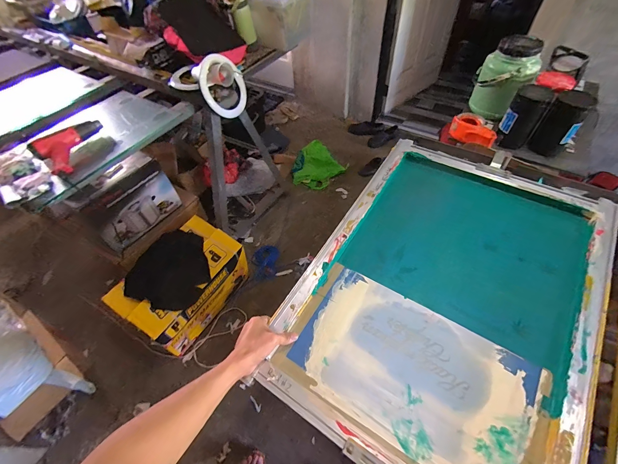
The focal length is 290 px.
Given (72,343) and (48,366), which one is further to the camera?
(72,343)

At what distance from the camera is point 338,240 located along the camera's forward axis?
69.1 centimetres

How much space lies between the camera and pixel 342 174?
7.815ft

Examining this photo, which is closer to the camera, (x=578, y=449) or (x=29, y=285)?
(x=578, y=449)

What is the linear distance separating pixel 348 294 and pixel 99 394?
1562mm

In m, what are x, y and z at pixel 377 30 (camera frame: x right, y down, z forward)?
(0.557, -1.635, 2.337)

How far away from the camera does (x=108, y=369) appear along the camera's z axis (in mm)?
1517

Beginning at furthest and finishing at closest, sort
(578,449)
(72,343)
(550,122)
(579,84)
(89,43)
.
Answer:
(89,43) → (72,343) → (579,84) → (550,122) → (578,449)

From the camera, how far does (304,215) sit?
2017 millimetres

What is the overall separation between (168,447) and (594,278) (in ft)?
2.67

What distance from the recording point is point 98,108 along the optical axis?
4.405 feet

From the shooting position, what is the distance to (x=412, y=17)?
2.29 m

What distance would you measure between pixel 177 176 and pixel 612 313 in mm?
2059

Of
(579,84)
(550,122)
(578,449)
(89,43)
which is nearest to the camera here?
(578,449)

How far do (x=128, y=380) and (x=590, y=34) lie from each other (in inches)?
123.45

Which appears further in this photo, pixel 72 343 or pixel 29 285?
pixel 29 285

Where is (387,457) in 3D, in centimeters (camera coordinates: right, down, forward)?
(12.5, 35.9, 45.8)

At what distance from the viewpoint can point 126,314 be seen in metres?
1.19

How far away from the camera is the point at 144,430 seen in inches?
15.22

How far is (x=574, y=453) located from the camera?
1.425 ft

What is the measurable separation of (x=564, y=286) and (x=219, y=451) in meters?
1.41

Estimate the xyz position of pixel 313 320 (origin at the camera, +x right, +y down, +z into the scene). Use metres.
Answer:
(0.009, 0.188, 0.614)

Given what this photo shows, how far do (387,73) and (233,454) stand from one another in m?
2.84
